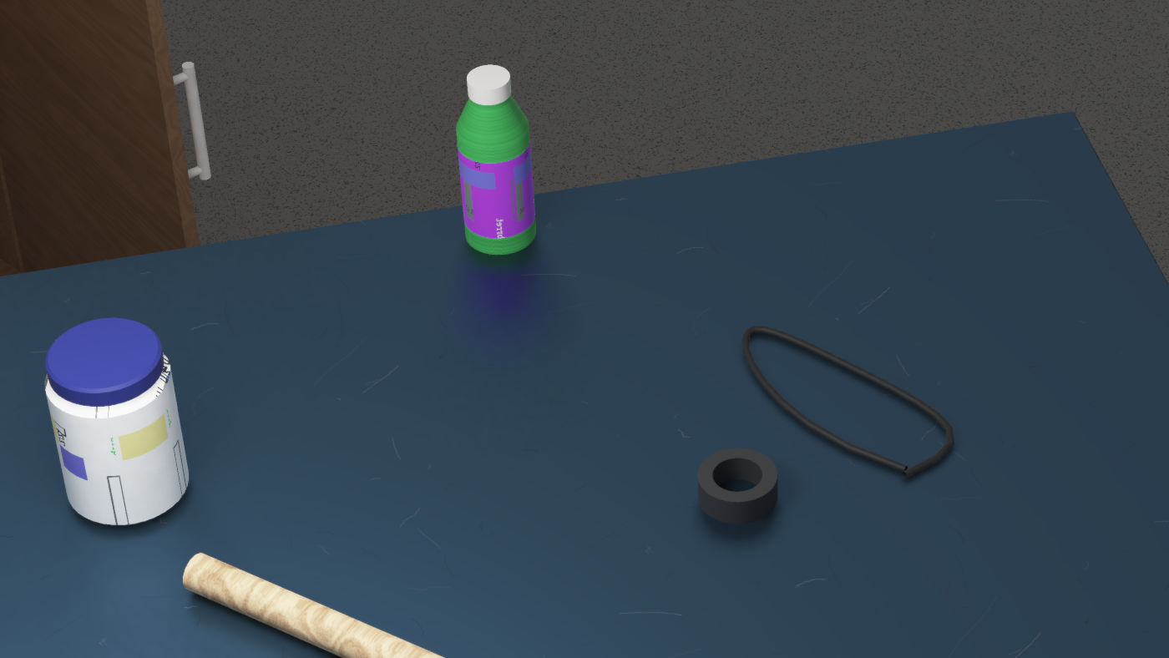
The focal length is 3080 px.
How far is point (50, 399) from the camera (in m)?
1.940
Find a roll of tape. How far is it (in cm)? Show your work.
Position in the image: (741, 501)
Edge pixels: (698, 485), (776, 485)
Size in pixels = 776 − 698 = 78 px
True size ≈ 5.0 cm
Depth = focal length × true size / size in pixels = 3080 × 5.0 / 78 = 197.4 cm
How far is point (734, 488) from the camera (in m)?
1.991
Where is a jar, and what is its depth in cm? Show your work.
Position in the image: (115, 422)
Edge pixels: (96, 319), (136, 523)
Size in pixels = √((136 − 96)² + (523 − 319)²) = 208 px
True size ≈ 13.4 cm
Depth = focal length × true size / size in pixels = 3080 × 13.4 / 208 = 198.4 cm
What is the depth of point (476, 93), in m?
2.117
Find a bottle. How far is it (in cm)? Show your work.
Position in the image: (495, 165)
Edge pixels: (458, 162), (530, 157)
Size in pixels = √((530 − 458)² + (162 − 157)²) = 72 px
True size ≈ 5.0 cm
Depth = focal length × true size / size in pixels = 3080 × 5.0 / 72 = 213.9 cm
